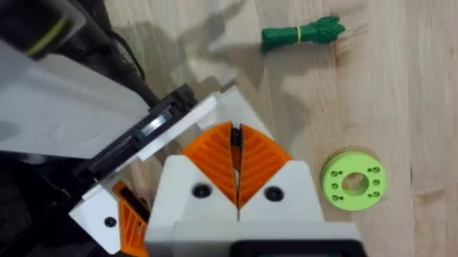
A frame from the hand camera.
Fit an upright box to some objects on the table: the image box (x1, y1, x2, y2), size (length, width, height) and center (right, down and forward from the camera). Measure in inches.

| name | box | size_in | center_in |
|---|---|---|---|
| green zip tie bundle | [262, 16, 346, 53] | [4.0, 1.2, 0.9] | [3.6, -4.8, 13.1] |
| lime green plastic disc | [321, 151, 386, 211] | [3.5, 3.4, 0.9] | [7.1, 2.9, 15.0] |

